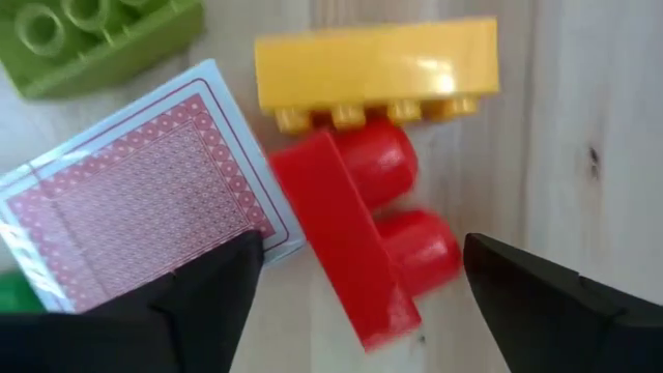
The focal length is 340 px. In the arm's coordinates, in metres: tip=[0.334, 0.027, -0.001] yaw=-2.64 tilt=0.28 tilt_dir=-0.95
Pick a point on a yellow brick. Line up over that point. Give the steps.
Yellow brick: at (378, 63)
Where the gripper would land: (364, 245)
Error right in the image: about 0.002 m
Error up in the image: about 0.051 m
Image right, in the arm's axes = (cos(yaw), sin(yaw)) = (cos(-2.64), sin(-2.64)) = (-0.877, -0.481)
Image up, in the arm's axes = (-sin(yaw), cos(yaw)) = (0.481, -0.877)
Move = error right * image right + error up * image up = 0.002 * (-0.877, -0.481) + 0.051 * (0.481, -0.877) = (0.023, -0.046) m
Target = tip + move = (0.334, 0.027) + (0.023, -0.046) = (0.357, -0.019) m
Distance to move = sqrt(0.023^2 + (-0.046)^2) = 0.051 m
Already lined up (within 0.02 m)? 0.051 >= 0.02, so no
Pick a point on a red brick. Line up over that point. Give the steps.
Red brick: at (362, 244)
Where the gripper would land: (364, 245)
Error right in the image: about -0.002 m
Error up in the image: about 0.005 m
Image right, in the arm's axes = (cos(yaw), sin(yaw)) = (cos(-2.64), sin(-2.64)) = (-0.877, -0.481)
Image up, in the arm's axes = (-sin(yaw), cos(yaw)) = (0.481, -0.877)
Move = error right * image right + error up * image up = -0.002 * (-0.877, -0.481) + 0.005 * (0.481, -0.877) = (0.004, -0.003) m
Target = tip + move = (0.334, 0.027) + (0.004, -0.003) = (0.338, 0.024) m
Distance to move = sqrt(0.004^2 + (-0.003)^2) = 0.005 m
Already lined up (within 0.02 m)? 0.005 < 0.02, so yes
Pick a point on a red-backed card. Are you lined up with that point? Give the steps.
Red-backed card: at (136, 207)
Where the gripper would land: (364, 245)
Error right in the image: about -0.069 m
Error up in the image: about 0.013 m
Image right, in the arm's axes = (cos(yaw), sin(yaw)) = (cos(-2.64), sin(-2.64)) = (-0.877, -0.481)
Image up, in the arm's axes = (-sin(yaw), cos(yaw)) = (0.481, -0.877)
Move = error right * image right + error up * image up = -0.069 * (-0.877, -0.481) + 0.013 * (0.481, -0.877) = (0.067, 0.022) m
Target = tip + move = (0.334, 0.027) + (0.067, 0.022) = (0.401, 0.049) m
Distance to move = sqrt(0.067^2 + 0.022^2) = 0.071 m
Lined up (within 0.02 m)? 0.071 >= 0.02, so no
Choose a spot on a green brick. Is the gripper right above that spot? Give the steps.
Green brick: at (93, 37)
Where the gripper would land: (364, 245)
Error right in the image: about -0.080 m
Error up in the image: about 0.063 m
Image right, in the arm's axes = (cos(yaw), sin(yaw)) = (cos(-2.64), sin(-2.64)) = (-0.877, -0.481)
Image up, in the arm's axes = (-sin(yaw), cos(yaw)) = (0.481, -0.877)
Move = error right * image right + error up * image up = -0.080 * (-0.877, -0.481) + 0.063 * (0.481, -0.877) = (0.100, -0.017) m
Target = tip + move = (0.334, 0.027) + (0.100, -0.017) = (0.434, 0.010) m
Distance to move = sqrt(0.100^2 + (-0.017)^2) = 0.101 m
Lined up (within 0.02 m)? 0.101 >= 0.02, so no
